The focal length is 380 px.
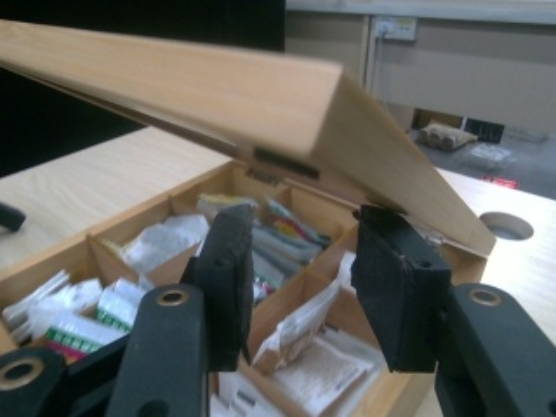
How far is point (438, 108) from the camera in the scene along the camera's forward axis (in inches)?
60.04

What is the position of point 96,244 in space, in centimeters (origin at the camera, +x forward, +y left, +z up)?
(26.1, 12.7, -2.5)

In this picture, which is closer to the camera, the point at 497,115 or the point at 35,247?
the point at 35,247

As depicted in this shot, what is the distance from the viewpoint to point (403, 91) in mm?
1563

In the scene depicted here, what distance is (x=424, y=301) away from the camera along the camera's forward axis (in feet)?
0.237

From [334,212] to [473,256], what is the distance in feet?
0.317

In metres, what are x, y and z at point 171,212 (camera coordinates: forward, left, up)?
(0.306, 0.087, -0.004)

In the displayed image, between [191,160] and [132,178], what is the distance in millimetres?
84

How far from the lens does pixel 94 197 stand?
0.451m

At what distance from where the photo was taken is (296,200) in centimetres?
30.6

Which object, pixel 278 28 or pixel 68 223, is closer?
pixel 68 223

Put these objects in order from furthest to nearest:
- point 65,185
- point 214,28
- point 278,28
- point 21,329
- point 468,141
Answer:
point 468,141, point 278,28, point 214,28, point 65,185, point 21,329

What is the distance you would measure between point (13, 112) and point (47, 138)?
8.4cm

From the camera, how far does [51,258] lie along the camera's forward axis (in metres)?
0.246

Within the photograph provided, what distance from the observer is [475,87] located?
1.417m

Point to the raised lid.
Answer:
(190, 86)

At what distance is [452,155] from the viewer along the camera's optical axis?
6.117 feet

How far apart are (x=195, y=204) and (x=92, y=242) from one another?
8.7cm
